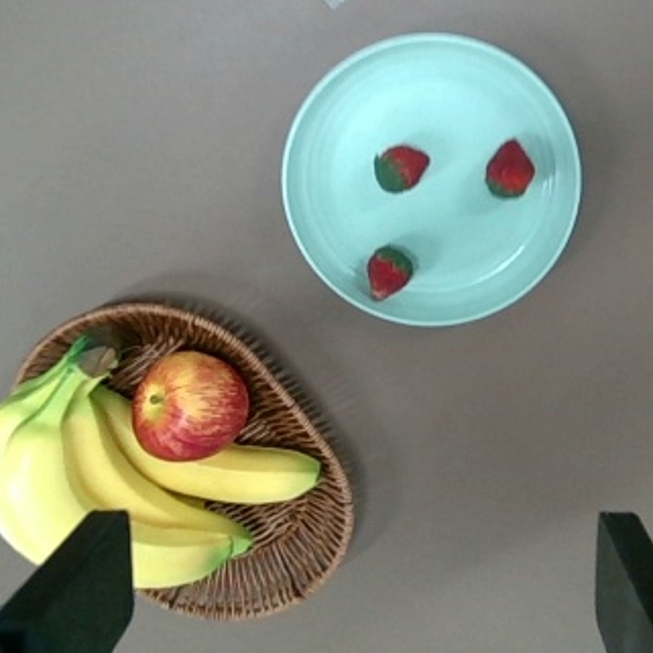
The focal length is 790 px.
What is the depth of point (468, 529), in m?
0.626
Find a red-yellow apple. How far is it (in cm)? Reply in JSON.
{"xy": [190, 407], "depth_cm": 51.8}
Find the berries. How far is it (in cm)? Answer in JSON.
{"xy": [393, 271], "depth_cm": 53.1}
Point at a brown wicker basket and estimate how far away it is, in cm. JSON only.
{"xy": [295, 550], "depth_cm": 62.0}
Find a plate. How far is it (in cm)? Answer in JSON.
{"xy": [442, 90], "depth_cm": 52.2}
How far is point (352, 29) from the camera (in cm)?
51.5
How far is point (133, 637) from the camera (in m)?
0.659
